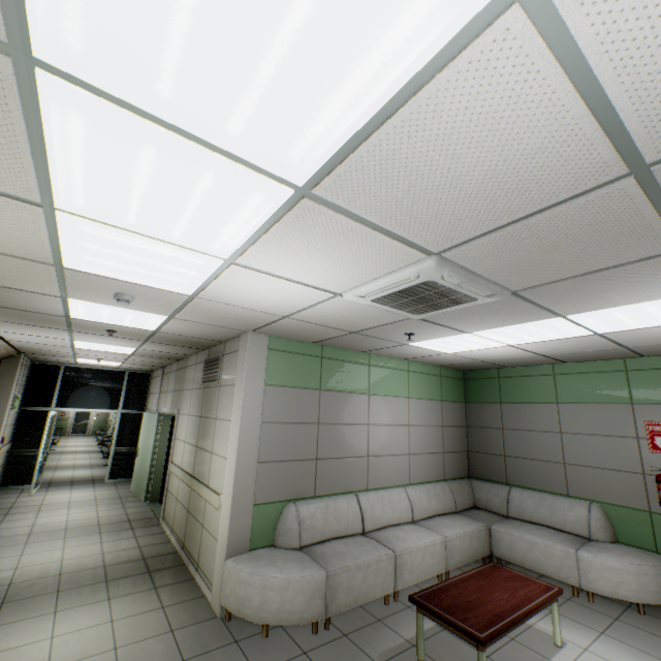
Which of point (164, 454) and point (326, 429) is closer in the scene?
point (326, 429)

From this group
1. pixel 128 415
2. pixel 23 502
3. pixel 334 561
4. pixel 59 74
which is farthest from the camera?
pixel 128 415

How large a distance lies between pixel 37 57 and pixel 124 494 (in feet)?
32.9

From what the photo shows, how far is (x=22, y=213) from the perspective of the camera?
6.11 ft

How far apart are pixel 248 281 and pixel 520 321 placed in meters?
2.80

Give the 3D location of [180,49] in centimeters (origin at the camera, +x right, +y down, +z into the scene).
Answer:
(-44, -82, 97)

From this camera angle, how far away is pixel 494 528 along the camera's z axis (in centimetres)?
541

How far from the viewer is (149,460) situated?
26.6 feet

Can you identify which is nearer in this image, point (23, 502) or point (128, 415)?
point (23, 502)

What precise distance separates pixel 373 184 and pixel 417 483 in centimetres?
575

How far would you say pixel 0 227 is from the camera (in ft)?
6.66

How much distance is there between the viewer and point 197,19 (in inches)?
35.0

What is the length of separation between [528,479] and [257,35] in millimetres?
7203

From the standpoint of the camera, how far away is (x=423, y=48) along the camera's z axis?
0.93 m

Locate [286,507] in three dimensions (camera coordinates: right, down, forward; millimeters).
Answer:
(-571, 2303, 4297)

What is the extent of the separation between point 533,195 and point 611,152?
0.30m

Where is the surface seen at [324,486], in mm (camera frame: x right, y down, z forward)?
(-82, 2269, 4793)

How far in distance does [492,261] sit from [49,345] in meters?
7.80

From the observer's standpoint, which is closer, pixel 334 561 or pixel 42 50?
pixel 42 50

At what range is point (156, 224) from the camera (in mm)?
1917

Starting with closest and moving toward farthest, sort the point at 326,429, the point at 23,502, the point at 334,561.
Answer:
the point at 334,561
the point at 326,429
the point at 23,502

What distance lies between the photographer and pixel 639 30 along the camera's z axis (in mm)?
870

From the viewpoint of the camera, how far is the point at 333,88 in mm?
1062
